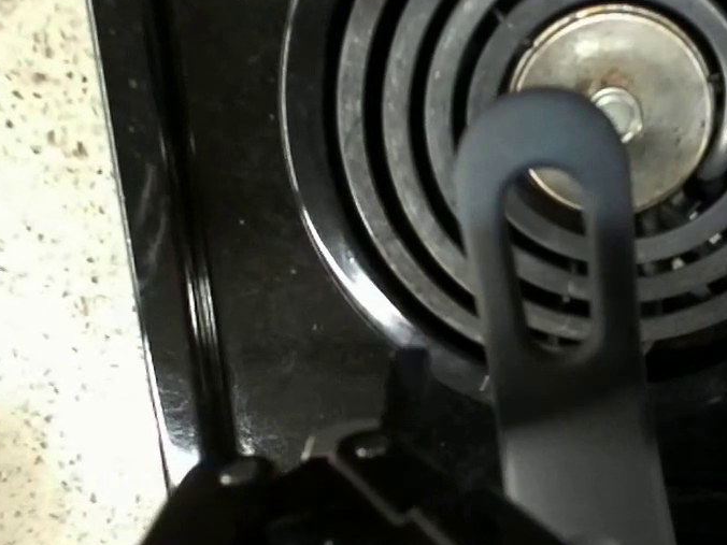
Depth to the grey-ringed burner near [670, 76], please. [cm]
20.2 cm.
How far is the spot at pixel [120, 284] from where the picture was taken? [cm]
31.2 cm.
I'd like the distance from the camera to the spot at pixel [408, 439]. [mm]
126 mm.
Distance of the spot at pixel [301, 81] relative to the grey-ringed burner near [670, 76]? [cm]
10.1 cm.
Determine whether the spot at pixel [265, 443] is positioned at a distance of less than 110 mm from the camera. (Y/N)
N.
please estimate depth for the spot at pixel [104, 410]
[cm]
32.8 cm.
